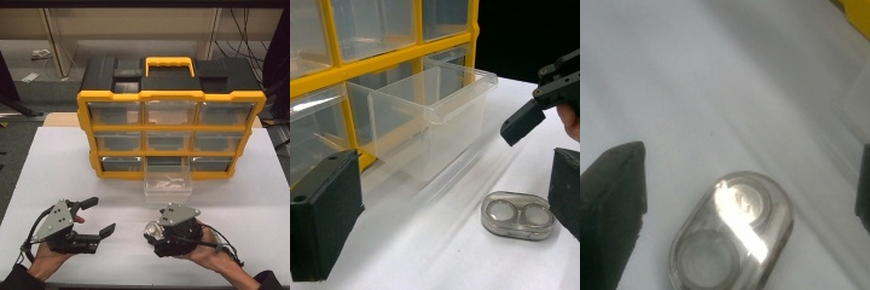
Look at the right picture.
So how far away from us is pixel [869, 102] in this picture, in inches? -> 7.3
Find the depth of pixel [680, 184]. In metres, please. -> 0.171
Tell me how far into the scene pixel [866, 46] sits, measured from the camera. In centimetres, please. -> 24.0
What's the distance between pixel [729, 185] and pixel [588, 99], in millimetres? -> 96
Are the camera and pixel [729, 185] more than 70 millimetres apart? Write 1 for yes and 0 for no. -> 1
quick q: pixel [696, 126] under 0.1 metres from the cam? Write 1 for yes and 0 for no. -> 0
